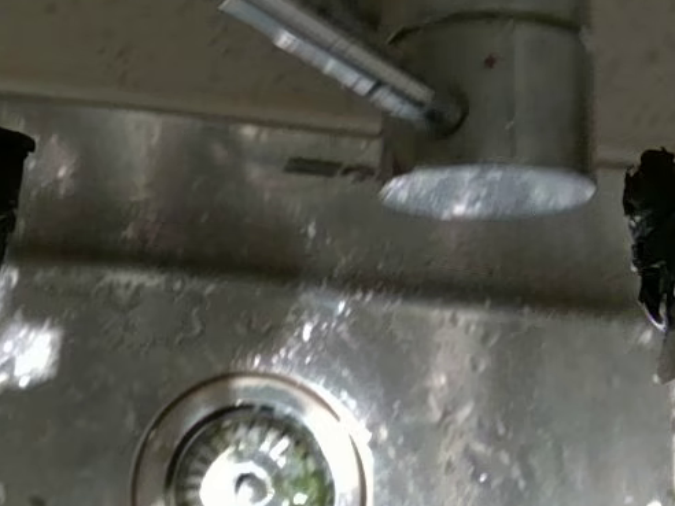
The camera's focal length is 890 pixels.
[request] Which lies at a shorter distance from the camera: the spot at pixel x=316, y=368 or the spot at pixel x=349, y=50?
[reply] The spot at pixel x=349, y=50
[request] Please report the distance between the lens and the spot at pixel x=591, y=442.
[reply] 50.6 cm
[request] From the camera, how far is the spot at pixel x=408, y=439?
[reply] 48.0 cm
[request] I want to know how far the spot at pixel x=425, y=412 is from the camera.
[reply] 48.4 cm
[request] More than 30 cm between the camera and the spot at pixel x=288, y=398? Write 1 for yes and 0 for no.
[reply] 1
